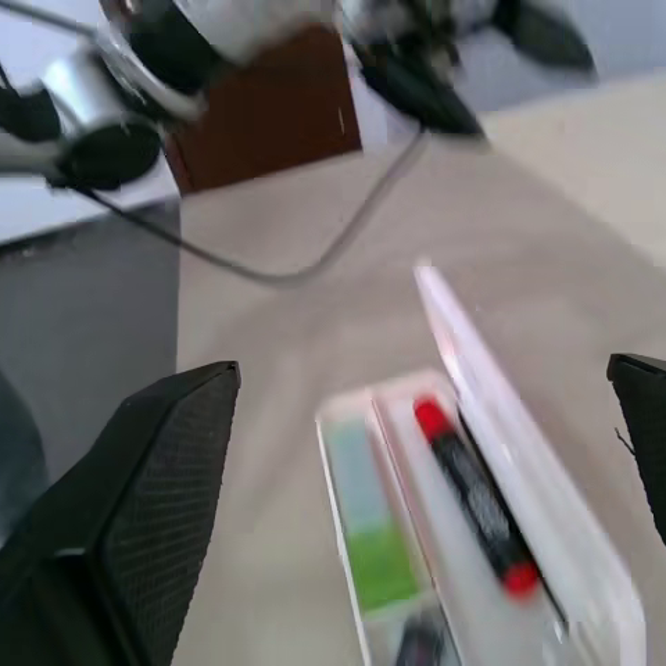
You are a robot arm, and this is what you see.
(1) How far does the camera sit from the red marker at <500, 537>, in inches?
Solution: 10.2
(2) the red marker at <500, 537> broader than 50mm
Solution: no
